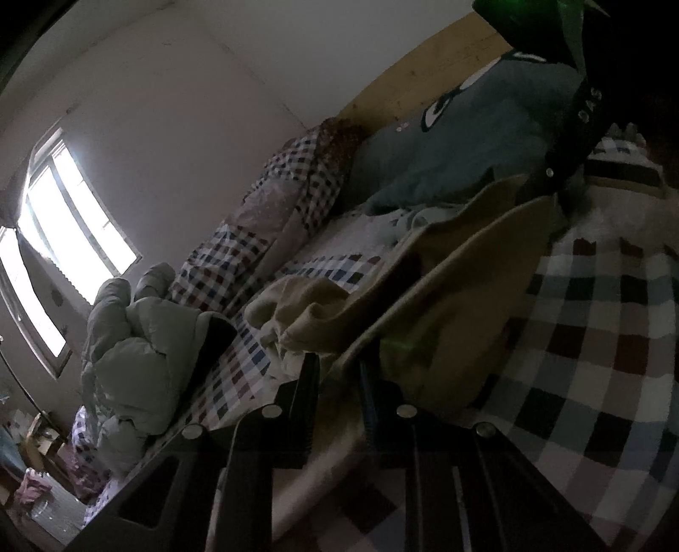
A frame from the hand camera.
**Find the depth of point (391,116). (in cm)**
Approx. 86.6 centimetres

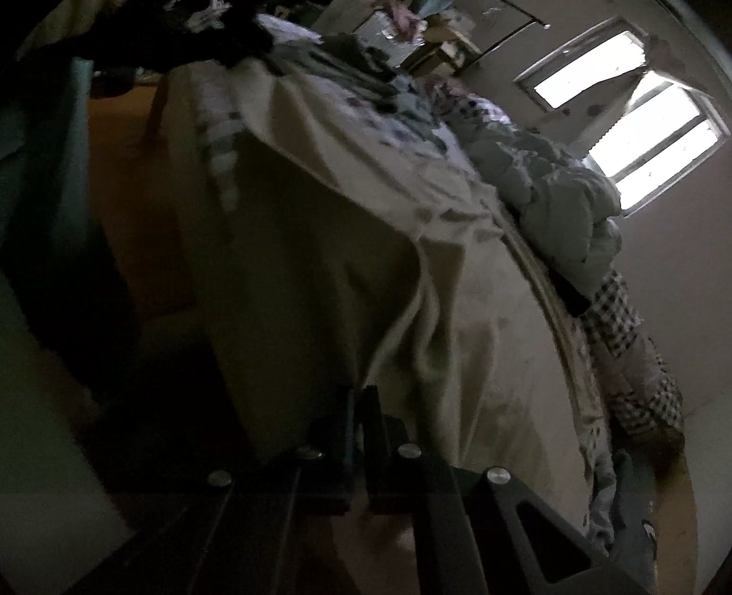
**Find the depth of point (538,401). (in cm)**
Approx. 22.2 centimetres

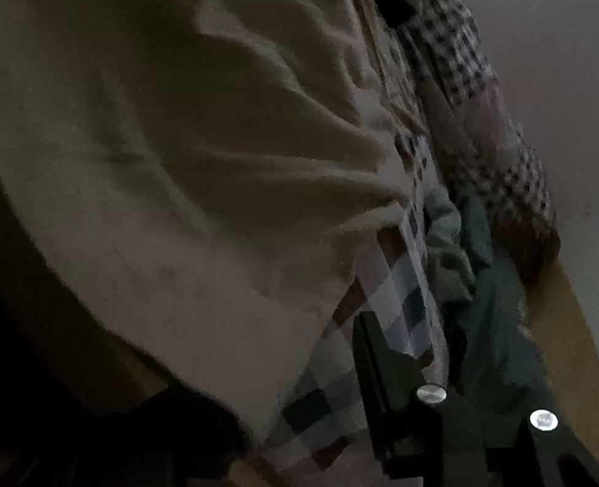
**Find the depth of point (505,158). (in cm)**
Approx. 98.9 centimetres

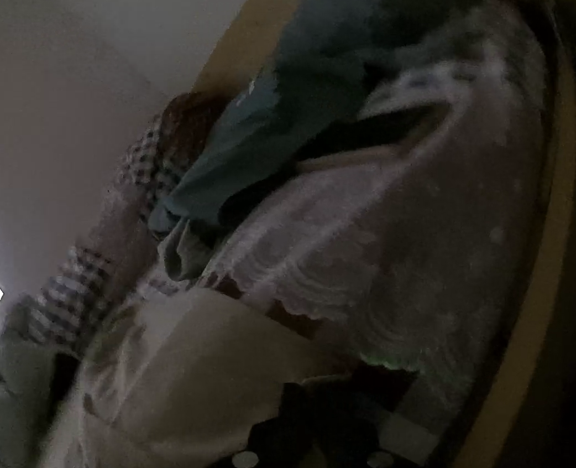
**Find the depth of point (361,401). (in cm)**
Approx. 12.1 centimetres

